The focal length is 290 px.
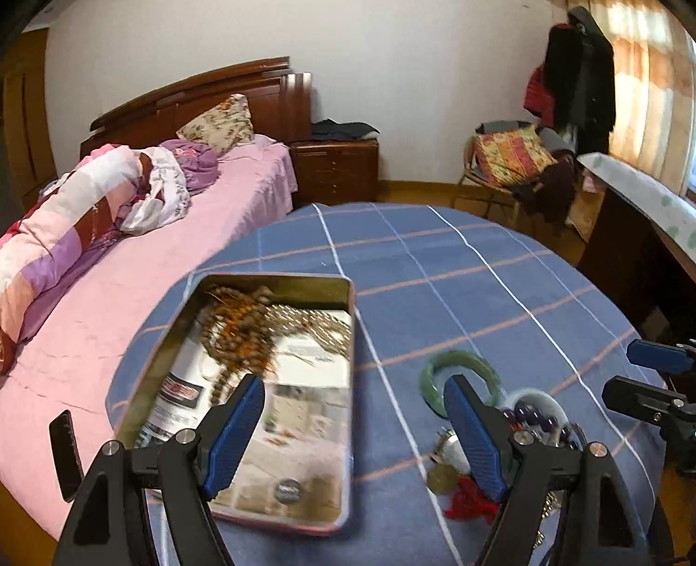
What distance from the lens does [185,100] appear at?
4.713 ft

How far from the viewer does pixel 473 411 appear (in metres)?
0.08

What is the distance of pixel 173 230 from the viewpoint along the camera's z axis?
770mm

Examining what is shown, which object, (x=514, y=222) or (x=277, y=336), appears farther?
(x=514, y=222)

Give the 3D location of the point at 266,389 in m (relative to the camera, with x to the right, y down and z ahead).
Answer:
(-0.064, 0.082, 0.208)

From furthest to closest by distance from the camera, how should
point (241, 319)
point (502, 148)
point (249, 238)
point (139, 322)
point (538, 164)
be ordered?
point (502, 148) → point (538, 164) → point (139, 322) → point (249, 238) → point (241, 319)

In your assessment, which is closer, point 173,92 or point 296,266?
point 296,266

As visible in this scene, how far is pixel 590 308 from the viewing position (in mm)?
264

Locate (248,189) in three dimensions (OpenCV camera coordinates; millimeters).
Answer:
(-382, -362, 1018)

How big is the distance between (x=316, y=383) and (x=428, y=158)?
218.0 cm

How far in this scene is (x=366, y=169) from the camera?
1.67 m

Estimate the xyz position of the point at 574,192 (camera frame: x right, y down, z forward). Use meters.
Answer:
(1.095, -0.467, 1.022)

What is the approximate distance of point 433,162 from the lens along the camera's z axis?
2.04m

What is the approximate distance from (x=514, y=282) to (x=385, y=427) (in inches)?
9.53

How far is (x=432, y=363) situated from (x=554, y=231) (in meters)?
2.17

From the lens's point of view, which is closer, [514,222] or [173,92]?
[514,222]

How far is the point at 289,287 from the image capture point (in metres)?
0.26

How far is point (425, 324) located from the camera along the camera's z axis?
266 mm

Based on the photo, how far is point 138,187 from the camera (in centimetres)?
80.5

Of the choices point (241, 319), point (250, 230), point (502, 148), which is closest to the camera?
point (241, 319)

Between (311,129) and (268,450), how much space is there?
1829 millimetres

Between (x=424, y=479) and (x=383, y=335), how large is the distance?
133 mm

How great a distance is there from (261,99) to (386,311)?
1793mm
